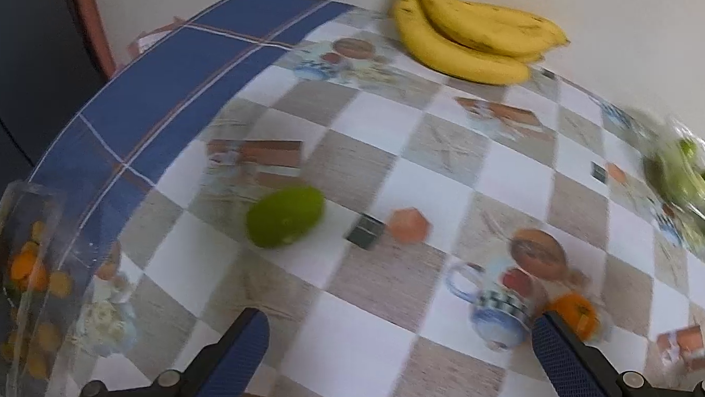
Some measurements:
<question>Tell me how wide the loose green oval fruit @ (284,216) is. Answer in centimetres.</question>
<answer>Roughly 3.5 centimetres</answer>
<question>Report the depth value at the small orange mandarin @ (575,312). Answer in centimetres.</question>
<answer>Roughly 18.0 centimetres</answer>
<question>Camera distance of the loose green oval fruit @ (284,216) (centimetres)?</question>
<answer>Roughly 19.2 centimetres</answer>
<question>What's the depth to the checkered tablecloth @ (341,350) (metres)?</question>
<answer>Roughly 0.184 metres</answer>
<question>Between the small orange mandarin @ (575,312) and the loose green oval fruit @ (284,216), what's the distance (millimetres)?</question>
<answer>Roughly 198 millimetres</answer>
